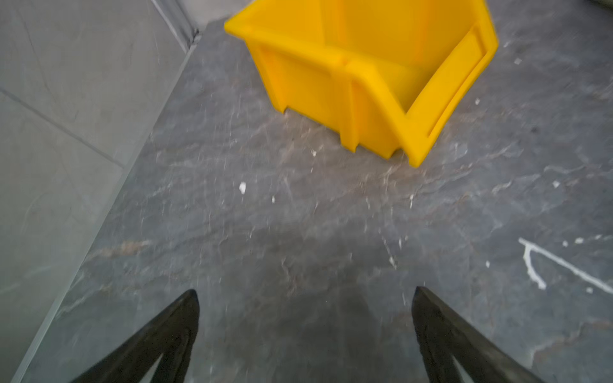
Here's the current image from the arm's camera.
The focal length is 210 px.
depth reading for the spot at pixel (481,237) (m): 0.13
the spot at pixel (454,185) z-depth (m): 0.15
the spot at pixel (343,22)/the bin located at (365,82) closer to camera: bin located at (365,82)
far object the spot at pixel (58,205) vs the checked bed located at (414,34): Not visible
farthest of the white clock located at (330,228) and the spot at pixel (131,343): Not in view
